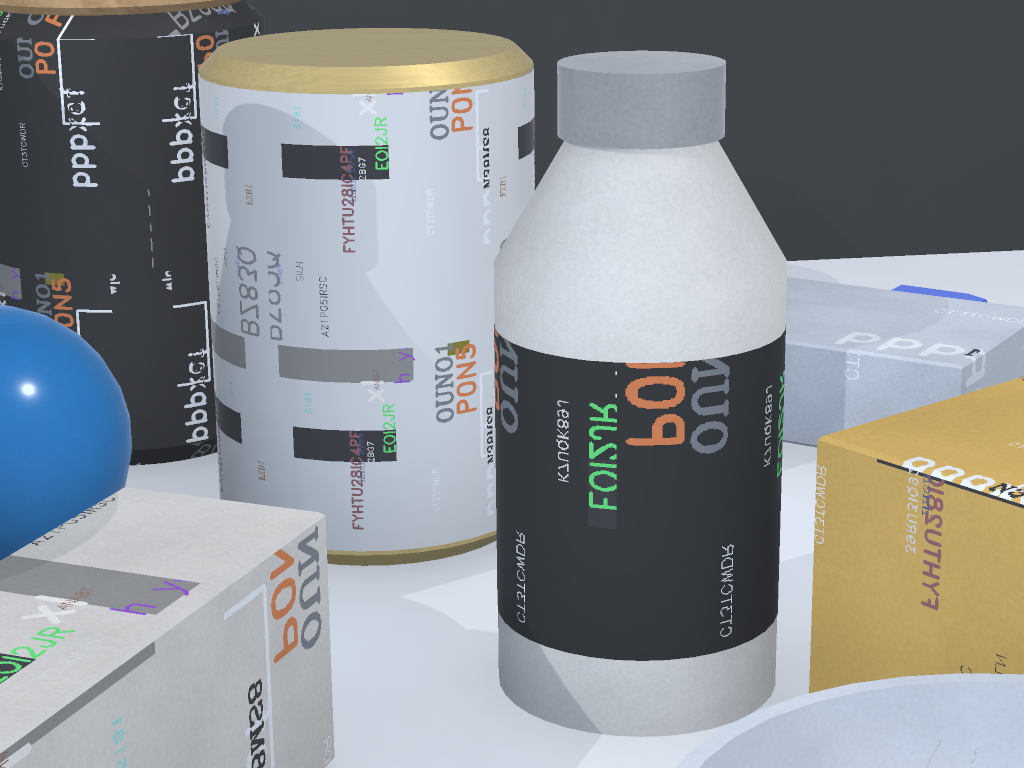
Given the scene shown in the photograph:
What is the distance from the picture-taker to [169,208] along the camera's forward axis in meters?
0.51

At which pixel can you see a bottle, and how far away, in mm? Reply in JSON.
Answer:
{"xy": [639, 413], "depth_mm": 365}

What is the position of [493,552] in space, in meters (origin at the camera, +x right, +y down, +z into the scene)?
(-0.004, 0.038, 0.472)

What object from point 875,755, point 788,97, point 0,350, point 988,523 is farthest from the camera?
point 788,97

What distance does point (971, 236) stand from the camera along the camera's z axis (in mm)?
1033

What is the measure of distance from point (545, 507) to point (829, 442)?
52mm

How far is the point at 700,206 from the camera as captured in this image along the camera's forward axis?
1.198 ft

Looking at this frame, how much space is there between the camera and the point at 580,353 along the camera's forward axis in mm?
365

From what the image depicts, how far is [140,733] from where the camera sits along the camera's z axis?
12.16 inches

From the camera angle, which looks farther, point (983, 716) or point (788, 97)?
point (788, 97)

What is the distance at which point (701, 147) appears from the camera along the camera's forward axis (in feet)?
1.21

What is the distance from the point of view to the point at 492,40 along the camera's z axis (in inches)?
18.61

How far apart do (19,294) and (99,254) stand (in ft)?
0.09

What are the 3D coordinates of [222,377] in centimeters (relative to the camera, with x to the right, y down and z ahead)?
(-6.5, -0.1, 46.9)

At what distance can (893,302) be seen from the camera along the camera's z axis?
574 millimetres

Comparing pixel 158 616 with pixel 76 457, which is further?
pixel 76 457

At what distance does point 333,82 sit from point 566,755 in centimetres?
14.8

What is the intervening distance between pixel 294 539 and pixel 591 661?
0.208 ft
